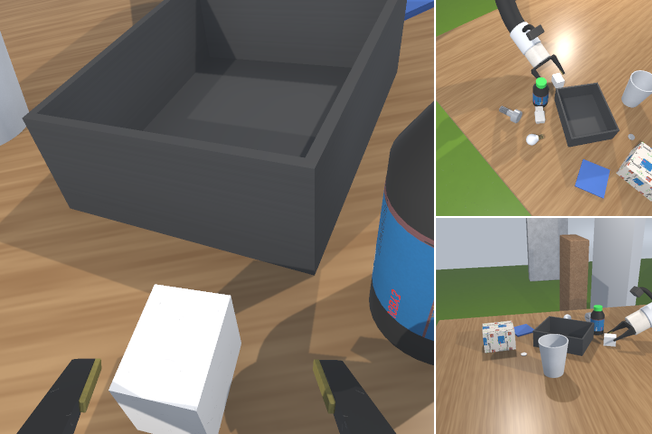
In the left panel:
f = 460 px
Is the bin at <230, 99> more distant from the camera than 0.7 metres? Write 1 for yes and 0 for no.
0
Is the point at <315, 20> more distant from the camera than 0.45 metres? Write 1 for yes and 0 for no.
0
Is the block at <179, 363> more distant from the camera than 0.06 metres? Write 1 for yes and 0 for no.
1
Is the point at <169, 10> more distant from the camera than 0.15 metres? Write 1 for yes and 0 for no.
1
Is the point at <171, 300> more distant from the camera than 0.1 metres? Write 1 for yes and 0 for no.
1
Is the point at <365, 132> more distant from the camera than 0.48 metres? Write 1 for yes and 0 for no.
0
